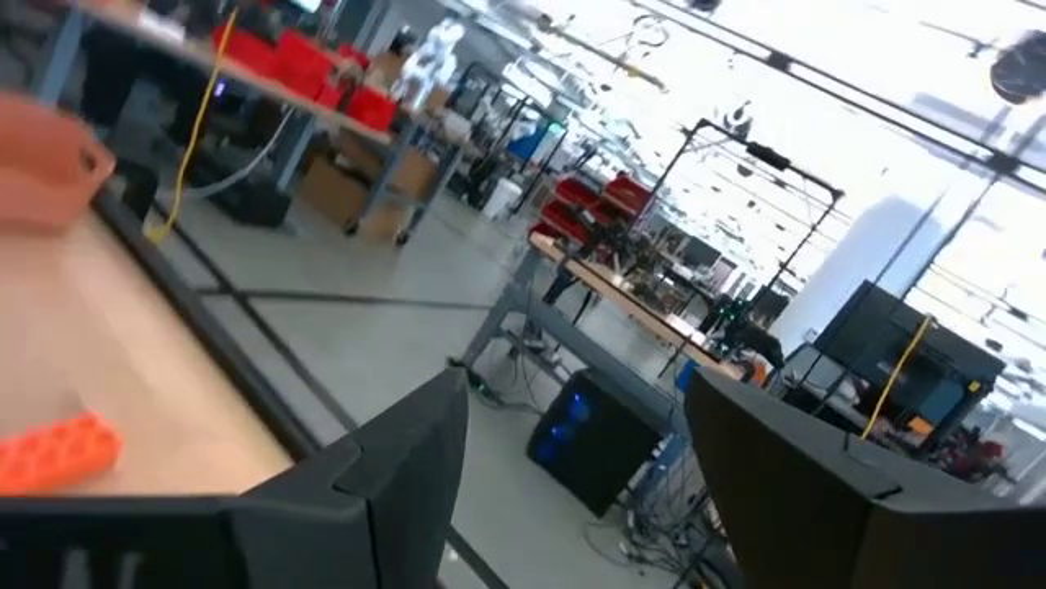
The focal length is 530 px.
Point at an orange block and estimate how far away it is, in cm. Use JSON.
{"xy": [56, 455], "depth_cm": 30.2}
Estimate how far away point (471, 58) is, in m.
4.922
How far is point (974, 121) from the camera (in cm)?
348.6
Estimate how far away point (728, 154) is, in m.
3.636
